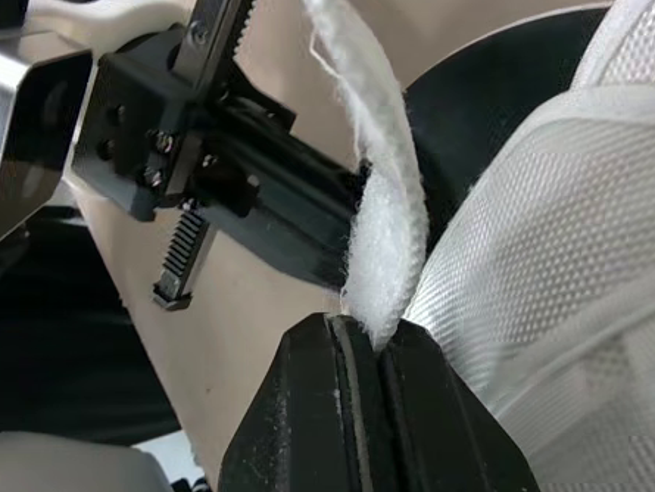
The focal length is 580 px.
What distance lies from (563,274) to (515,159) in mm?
26

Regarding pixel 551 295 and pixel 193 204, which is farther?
pixel 193 204

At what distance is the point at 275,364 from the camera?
0.072 m

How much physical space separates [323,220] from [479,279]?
0.163 feet

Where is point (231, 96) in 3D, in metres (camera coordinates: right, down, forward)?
(-0.028, -0.044, 0.171)

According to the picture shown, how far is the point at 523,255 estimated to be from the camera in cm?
10.5

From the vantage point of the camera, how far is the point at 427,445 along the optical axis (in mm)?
62

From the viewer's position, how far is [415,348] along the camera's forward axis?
7.6 centimetres

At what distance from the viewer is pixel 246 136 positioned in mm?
159

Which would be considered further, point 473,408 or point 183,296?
point 183,296

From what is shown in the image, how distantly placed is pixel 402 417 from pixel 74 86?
110 mm

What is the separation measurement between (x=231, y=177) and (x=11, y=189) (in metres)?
0.060

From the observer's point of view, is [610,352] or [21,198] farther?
[21,198]

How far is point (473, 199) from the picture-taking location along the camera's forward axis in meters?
0.120

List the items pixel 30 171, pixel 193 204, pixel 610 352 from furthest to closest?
1. pixel 193 204
2. pixel 30 171
3. pixel 610 352

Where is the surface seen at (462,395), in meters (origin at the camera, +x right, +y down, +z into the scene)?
(0.016, 0.018, 0.070)

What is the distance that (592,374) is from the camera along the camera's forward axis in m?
0.090

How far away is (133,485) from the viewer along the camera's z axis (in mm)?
308

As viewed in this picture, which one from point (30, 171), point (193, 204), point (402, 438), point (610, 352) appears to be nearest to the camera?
point (402, 438)

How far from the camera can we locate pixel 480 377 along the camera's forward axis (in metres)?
0.104

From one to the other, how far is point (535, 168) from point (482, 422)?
0.191 ft

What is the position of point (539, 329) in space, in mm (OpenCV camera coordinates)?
(36, 14, 99)
